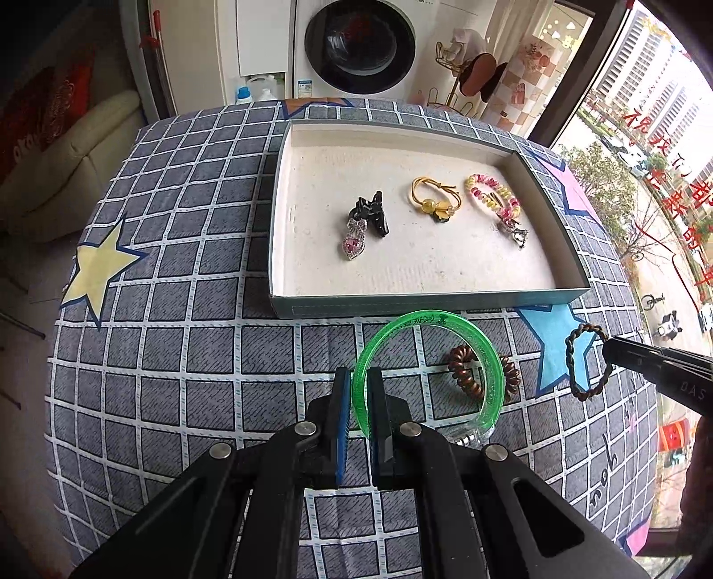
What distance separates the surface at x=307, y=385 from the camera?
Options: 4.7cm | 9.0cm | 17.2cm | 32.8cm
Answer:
17.2cm
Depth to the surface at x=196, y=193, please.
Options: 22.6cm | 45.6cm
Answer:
22.6cm
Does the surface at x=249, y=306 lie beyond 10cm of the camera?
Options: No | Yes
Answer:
Yes
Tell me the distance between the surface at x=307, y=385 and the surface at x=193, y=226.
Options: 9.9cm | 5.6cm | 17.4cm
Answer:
17.4cm
